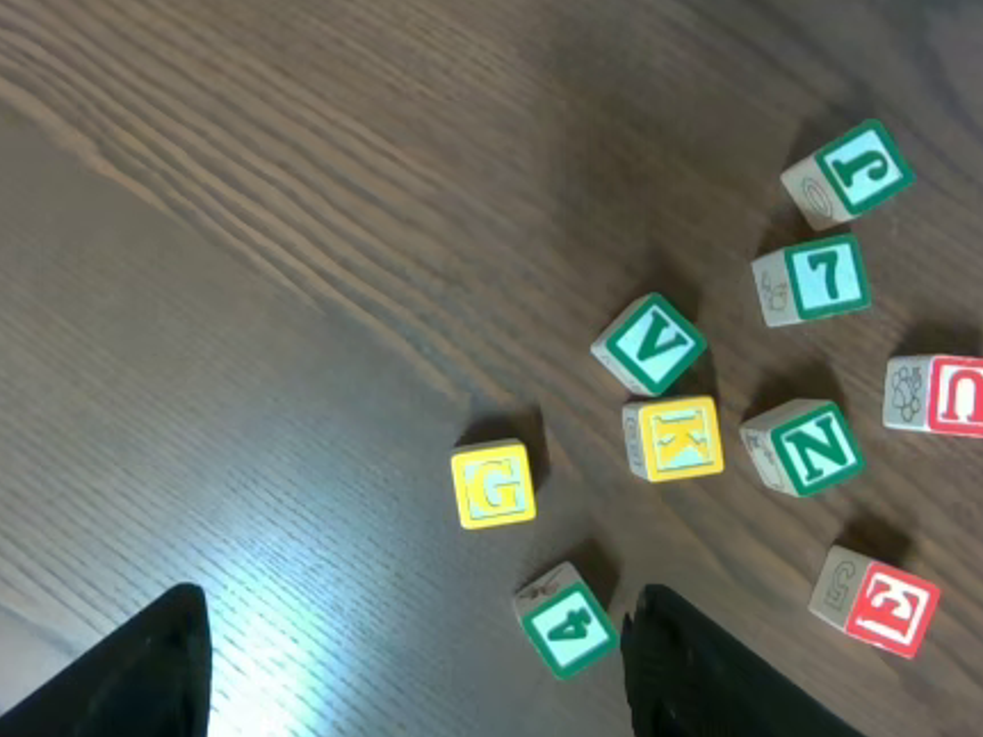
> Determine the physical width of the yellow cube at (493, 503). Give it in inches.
1.1
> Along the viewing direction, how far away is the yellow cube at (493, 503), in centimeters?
29.4
